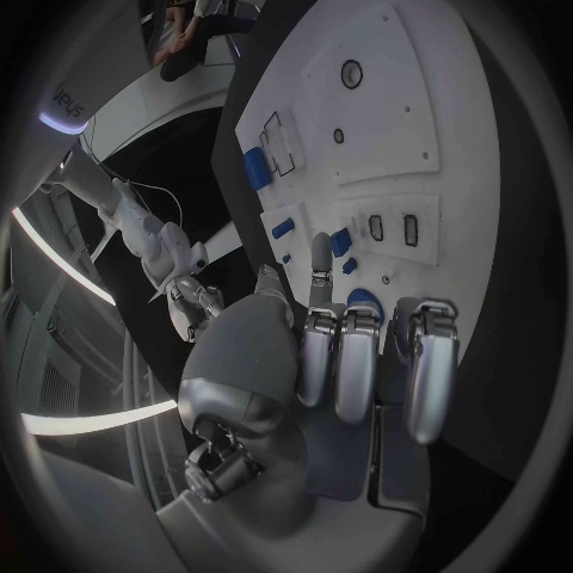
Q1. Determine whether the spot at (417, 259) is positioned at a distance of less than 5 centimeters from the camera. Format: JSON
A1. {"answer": false}

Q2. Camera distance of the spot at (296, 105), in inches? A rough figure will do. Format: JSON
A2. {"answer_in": 6}

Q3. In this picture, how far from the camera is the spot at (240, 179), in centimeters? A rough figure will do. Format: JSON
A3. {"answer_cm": 39}

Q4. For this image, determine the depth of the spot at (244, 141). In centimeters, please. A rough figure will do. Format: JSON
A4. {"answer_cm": 27}

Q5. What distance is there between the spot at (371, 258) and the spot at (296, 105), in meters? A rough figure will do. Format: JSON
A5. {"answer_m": 0.17}

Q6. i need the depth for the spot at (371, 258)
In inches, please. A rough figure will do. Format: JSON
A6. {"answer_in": 7}

